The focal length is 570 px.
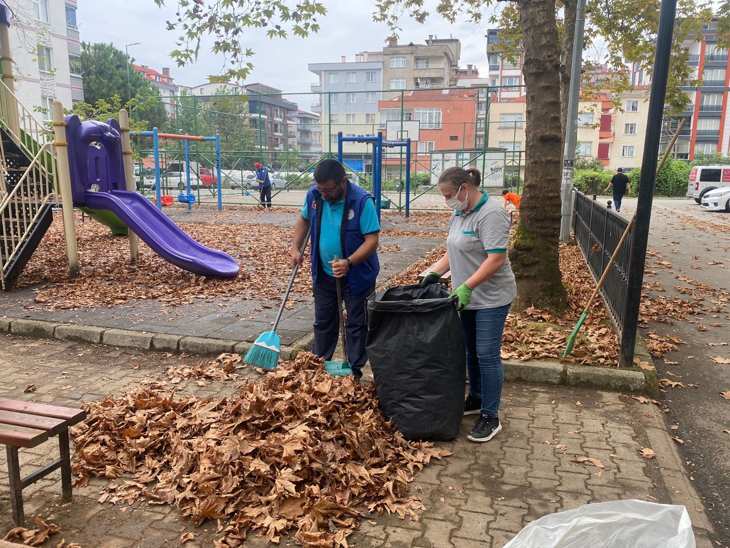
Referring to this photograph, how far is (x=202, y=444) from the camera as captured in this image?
3.36m

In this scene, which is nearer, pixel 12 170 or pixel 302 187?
pixel 12 170

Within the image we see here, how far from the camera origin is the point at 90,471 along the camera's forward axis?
3.39m

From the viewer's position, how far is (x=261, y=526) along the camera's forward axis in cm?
287

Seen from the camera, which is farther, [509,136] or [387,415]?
[509,136]

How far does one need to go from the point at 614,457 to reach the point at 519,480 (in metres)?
0.73

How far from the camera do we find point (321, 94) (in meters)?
21.1

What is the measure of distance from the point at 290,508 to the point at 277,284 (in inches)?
217

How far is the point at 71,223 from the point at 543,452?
294 inches

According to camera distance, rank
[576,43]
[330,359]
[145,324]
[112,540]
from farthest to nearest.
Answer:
[576,43], [145,324], [330,359], [112,540]

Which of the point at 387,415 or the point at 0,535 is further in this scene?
the point at 387,415

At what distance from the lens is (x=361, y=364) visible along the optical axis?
15.2 ft

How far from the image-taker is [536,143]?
632cm

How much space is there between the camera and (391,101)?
22.7 meters

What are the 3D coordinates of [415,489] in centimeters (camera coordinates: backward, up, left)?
(-324, -124, -29)

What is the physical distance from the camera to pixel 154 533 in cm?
285

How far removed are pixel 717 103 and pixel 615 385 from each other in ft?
224

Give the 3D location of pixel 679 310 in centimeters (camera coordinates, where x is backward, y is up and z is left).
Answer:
(-747, -49, -417)

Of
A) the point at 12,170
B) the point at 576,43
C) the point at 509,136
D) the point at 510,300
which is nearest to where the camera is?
the point at 510,300

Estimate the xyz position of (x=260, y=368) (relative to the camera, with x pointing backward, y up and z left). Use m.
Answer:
(-4.97, -0.83, 0.92)

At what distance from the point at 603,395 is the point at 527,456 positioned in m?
1.36

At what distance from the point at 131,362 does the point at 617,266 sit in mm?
5080

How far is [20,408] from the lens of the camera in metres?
3.09
